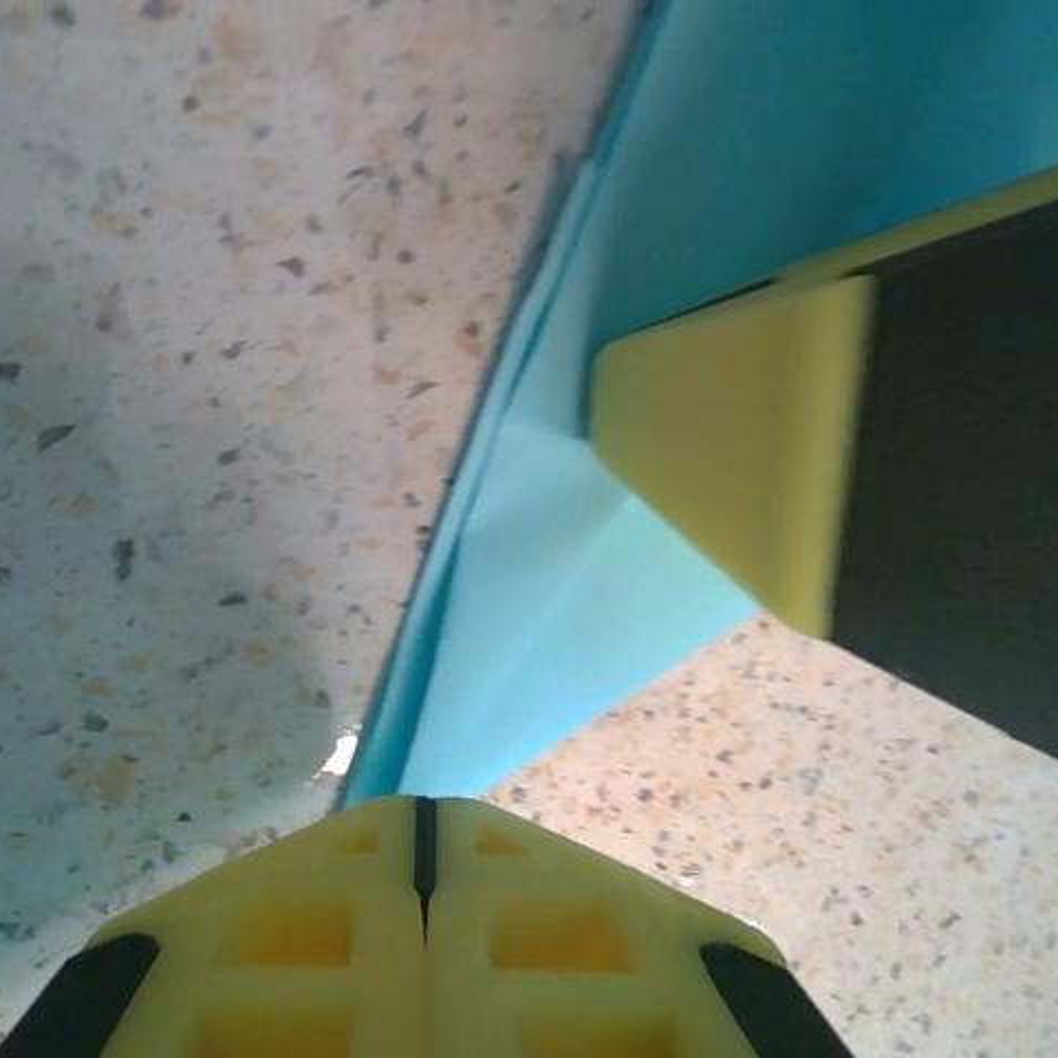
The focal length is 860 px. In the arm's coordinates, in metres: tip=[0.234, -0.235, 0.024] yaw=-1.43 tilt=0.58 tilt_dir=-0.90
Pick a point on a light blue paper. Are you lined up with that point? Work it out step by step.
Light blue paper: at (776, 131)
Going straight down, the gripper lands at: (364, 779)
Error right in the picture ~ 0.062 m
Error up in the picture ~ 0.083 m
Picture right, in the arm's axes = (cos(yaw), sin(yaw)) = (cos(-1.43), sin(-1.43)) = (0.140, -0.990)
Picture up, in the arm's axes = (-sin(yaw), cos(yaw)) = (0.990, 0.140)
Move = error right * picture right + error up * picture up = 0.062 * (0.140, -0.990) + 0.083 * (0.990, 0.140) = (0.091, -0.050) m
Target = tip + move = (0.234, -0.235) + (0.091, -0.050) = (0.325, -0.285) m
Distance to move = sqrt(0.091**2 + (-0.050)**2) = 0.104 m
Lined up (within 0.02 m)? 0.104 >= 0.02, so no
